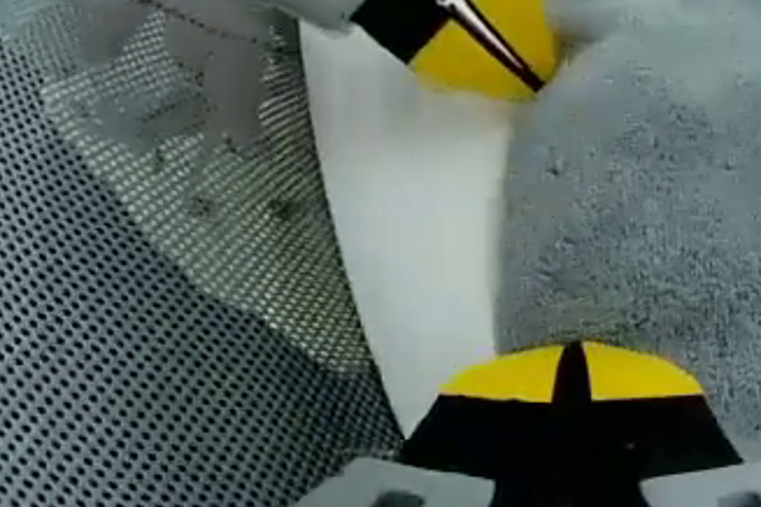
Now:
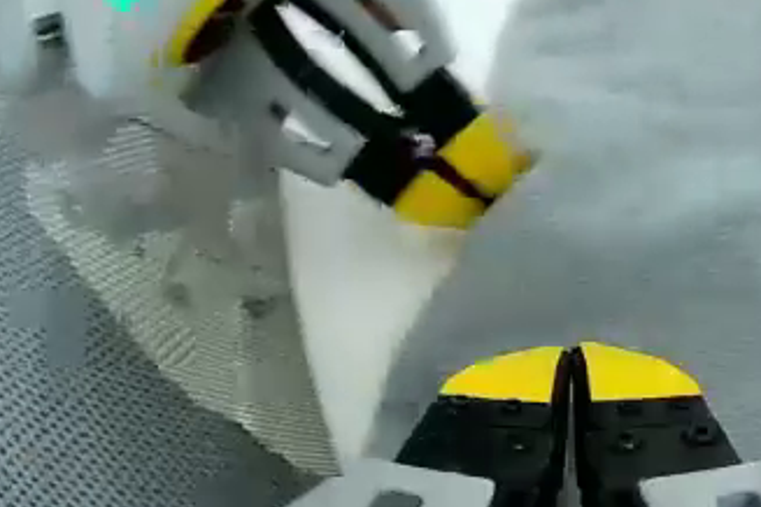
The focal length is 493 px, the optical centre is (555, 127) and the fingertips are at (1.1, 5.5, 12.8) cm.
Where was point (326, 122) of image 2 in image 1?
out of view
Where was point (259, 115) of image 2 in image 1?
out of view
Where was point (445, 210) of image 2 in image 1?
[474, 72]
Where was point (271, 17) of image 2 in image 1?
out of view
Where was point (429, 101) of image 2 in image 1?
out of view
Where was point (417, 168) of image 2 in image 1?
[442, 20]
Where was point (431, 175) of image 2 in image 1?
[458, 29]
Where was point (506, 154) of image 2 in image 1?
[543, 10]
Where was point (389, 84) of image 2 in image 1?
out of view
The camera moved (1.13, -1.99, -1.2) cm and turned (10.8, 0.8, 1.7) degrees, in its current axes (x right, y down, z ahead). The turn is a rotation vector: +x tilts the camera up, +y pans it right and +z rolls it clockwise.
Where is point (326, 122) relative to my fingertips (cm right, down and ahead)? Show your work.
In image 1: out of view, so can't triangulate
Depth by eye ≈ 15.3 cm
Right of the camera ≈ -7.7 cm
Down from the camera ≈ -0.2 cm
From the fingertips = (right, down, depth) - fingertips = (-7.7, -0.2, 15.3) - (1.1, 5.5, 12.8) = (-8.8, -5.7, 2.5) cm
Between the fingers? no
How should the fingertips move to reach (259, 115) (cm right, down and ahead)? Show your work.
In image 1: out of view, so can't triangulate
Depth by eye ≈ 14.3 cm
Right of the camera ≈ -9.9 cm
Down from the camera ≈ -0.4 cm
From the fingertips = (right, down, depth) - fingertips = (-9.9, -0.4, 14.3) - (1.1, 5.5, 12.8) = (-11.0, -5.9, 1.5) cm
Between the fingers? no
